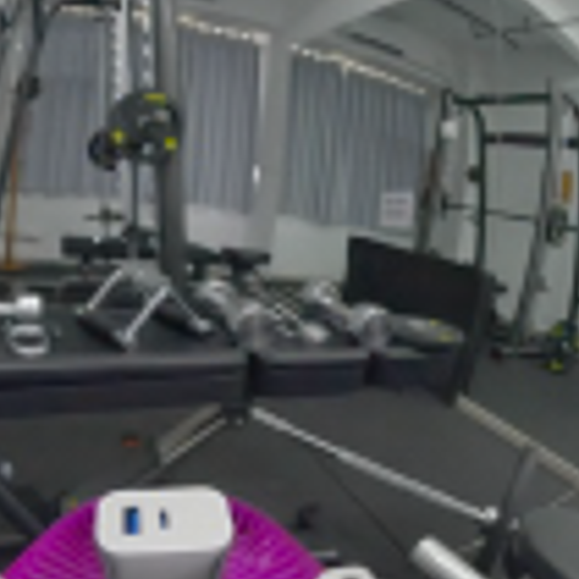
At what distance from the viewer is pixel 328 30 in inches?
139.66

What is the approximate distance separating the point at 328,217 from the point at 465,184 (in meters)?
1.616

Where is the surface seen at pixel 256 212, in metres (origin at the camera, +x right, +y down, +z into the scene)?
(-0.298, -0.739, 4.594)

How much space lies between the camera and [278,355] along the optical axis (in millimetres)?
777

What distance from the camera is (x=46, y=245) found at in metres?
3.772

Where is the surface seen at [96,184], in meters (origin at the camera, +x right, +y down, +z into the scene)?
(-1.616, -0.925, 3.843)

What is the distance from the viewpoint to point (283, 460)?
1605mm

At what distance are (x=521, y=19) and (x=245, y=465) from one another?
15.126 feet

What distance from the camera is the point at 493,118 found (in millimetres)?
4754

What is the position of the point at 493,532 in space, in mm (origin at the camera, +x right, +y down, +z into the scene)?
(497, 519, 913)

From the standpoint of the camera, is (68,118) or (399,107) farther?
(399,107)

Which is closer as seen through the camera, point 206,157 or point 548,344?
point 548,344

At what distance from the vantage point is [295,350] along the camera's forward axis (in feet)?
2.662

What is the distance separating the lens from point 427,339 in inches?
35.89

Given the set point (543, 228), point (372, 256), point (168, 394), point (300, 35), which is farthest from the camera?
point (300, 35)

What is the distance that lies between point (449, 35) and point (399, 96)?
990 millimetres

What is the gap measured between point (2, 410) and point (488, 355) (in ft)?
11.501

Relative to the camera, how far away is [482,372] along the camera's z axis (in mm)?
3030

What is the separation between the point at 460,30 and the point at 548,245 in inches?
101.66

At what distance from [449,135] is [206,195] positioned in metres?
2.579

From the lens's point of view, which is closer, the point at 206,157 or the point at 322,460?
the point at 322,460

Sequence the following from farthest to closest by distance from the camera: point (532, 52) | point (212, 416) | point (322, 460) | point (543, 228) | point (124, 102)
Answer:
point (532, 52) → point (543, 228) → point (124, 102) → point (322, 460) → point (212, 416)

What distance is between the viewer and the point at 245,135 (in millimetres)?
4460
